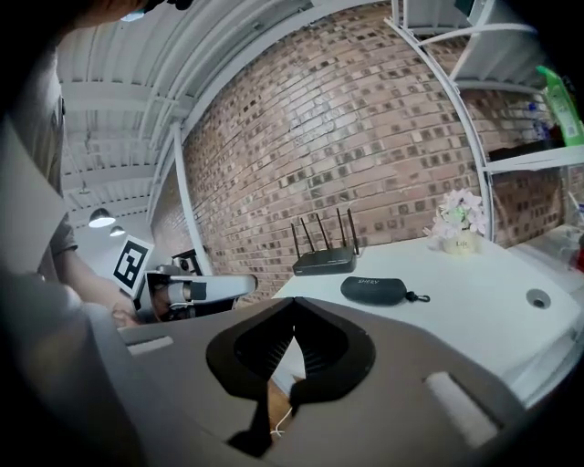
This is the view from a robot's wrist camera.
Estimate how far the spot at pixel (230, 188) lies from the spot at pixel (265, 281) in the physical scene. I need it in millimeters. ~817 mm
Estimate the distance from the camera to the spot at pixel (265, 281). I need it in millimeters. ~1090 mm
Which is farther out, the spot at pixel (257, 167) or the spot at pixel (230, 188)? The spot at pixel (230, 188)
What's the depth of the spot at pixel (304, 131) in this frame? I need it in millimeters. ~638 mm
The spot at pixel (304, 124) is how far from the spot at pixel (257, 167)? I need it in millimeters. ~396 mm
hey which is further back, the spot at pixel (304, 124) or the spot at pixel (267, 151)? The spot at pixel (267, 151)
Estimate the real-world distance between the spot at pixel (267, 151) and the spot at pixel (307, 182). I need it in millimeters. ~341 mm
